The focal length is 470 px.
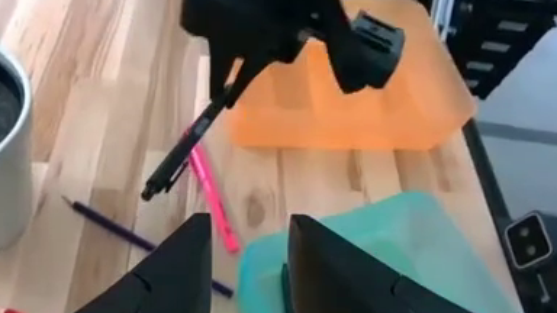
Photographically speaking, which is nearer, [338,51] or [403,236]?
[338,51]

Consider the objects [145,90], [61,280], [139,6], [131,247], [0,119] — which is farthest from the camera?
[139,6]

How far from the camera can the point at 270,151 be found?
0.495 meters

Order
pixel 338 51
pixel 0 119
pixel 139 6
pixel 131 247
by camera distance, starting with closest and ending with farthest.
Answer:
pixel 338 51
pixel 0 119
pixel 131 247
pixel 139 6

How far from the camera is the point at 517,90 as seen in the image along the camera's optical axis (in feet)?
7.249

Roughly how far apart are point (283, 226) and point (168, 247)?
368mm

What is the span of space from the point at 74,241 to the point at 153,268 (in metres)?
0.350

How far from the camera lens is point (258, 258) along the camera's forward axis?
383 mm

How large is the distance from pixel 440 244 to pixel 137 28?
0.406 meters

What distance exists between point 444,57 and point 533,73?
2030mm

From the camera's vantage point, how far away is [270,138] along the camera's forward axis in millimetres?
482

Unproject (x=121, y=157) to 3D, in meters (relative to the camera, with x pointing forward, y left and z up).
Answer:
(0.443, 0.154, -0.001)

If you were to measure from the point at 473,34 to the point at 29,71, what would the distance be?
68.7cm

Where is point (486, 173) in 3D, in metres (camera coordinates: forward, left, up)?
(0.558, -0.229, -0.019)

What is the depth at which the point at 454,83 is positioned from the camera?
0.535 metres

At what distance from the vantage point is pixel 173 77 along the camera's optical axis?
20.50 inches

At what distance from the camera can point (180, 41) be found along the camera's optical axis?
55.9 cm

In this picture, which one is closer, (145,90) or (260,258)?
(260,258)

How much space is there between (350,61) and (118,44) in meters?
0.372

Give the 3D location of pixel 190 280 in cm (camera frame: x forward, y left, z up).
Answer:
(7.1, 1.4, -1.9)

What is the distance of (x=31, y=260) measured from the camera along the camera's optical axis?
1.192 ft

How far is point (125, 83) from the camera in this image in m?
0.498

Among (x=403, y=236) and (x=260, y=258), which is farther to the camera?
(x=403, y=236)
